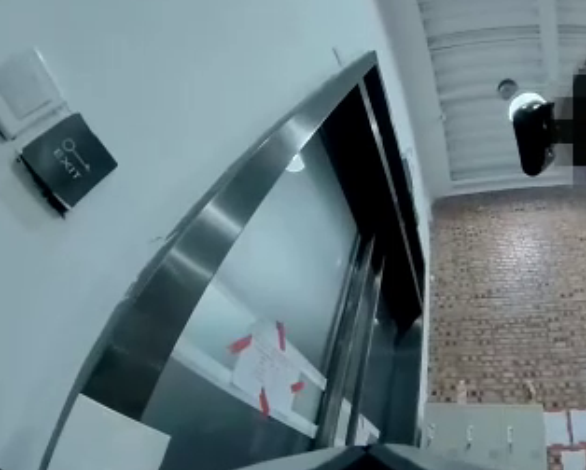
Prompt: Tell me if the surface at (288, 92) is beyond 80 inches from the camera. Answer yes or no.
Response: no

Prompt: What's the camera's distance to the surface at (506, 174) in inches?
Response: Somewhere near 155.0 inches.

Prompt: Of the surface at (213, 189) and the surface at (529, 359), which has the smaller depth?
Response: Should be the surface at (213, 189).

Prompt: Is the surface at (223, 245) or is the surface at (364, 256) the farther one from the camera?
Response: I'd go with the surface at (364, 256).

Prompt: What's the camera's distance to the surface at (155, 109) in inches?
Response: Roughly 17.9 inches.

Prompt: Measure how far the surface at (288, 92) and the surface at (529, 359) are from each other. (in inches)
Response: It comes to 102.8 inches.

